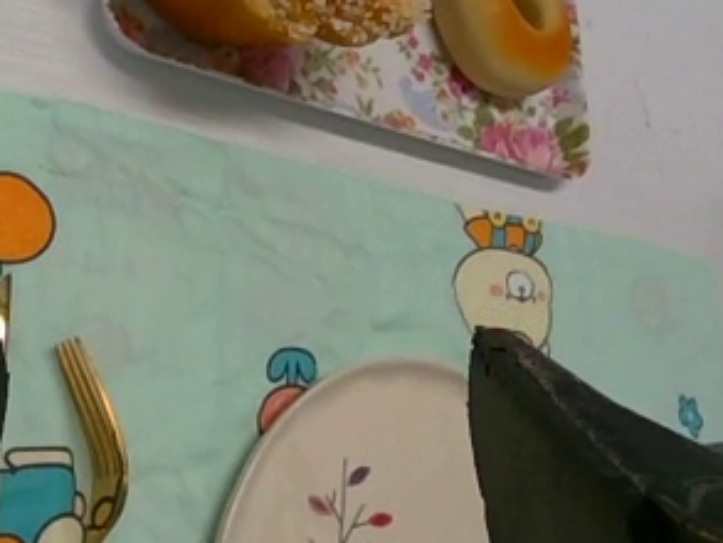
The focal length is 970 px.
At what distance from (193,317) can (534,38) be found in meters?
0.236

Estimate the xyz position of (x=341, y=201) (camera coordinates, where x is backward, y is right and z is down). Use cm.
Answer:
(-44.0, -1.0, -3.2)

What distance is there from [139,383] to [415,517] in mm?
139

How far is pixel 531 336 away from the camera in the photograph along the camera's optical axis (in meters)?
0.504

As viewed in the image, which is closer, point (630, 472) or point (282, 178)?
point (630, 472)

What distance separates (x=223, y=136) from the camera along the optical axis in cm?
40.5

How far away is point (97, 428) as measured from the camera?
0.333 metres

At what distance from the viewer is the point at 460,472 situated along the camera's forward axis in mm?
443

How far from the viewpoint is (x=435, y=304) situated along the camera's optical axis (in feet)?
1.524

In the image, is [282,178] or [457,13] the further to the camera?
[457,13]

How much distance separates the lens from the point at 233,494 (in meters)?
0.364

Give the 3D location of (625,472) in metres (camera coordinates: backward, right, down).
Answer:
(-0.091, 0.024, 0.018)

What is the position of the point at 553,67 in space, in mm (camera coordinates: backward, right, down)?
(-510, 99, -106)

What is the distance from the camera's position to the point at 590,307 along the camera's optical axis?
0.543 meters

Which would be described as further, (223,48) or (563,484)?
(223,48)

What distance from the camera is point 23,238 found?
1.107ft

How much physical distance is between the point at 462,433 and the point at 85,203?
0.201 meters

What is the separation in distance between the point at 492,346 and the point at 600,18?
52.5 centimetres

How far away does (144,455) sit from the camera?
0.349m

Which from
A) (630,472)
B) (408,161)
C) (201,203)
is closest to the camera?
(630,472)

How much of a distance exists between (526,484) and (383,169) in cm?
35.3

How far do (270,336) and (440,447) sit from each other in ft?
0.322

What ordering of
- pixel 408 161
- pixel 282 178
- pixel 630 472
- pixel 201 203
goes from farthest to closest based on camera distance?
pixel 408 161 → pixel 282 178 → pixel 201 203 → pixel 630 472
